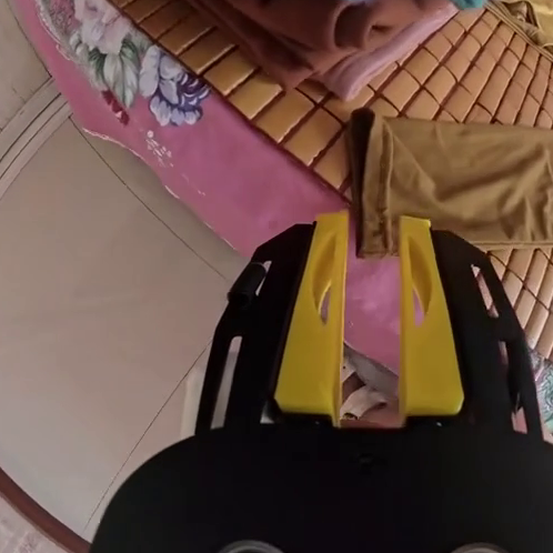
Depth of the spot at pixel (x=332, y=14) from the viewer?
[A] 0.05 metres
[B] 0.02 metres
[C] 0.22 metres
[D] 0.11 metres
D
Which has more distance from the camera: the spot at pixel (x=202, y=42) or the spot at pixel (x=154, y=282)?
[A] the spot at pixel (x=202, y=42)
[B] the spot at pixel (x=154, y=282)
B
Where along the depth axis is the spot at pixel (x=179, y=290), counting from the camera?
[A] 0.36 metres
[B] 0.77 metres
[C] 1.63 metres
B
